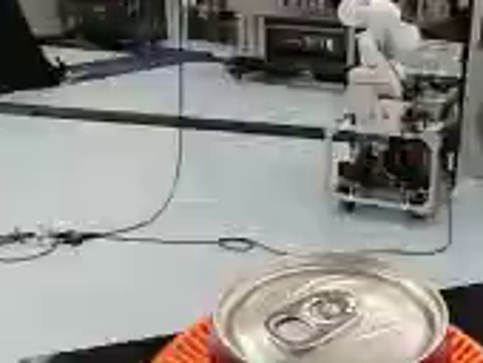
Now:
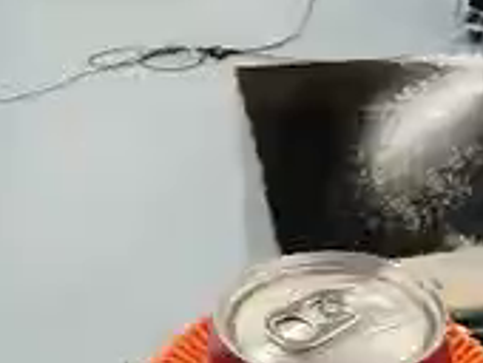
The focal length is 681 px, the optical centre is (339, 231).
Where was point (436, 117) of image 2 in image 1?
out of view
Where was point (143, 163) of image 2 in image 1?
out of view
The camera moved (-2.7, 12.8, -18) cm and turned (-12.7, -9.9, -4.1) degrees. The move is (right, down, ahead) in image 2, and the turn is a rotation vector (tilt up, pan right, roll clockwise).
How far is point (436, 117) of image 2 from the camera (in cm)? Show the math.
In image 1: out of view, so can't triangulate
Depth ≈ 60.8 cm
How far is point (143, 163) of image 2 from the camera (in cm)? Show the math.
In image 1: out of view, so can't triangulate
Depth ≈ 206.1 cm
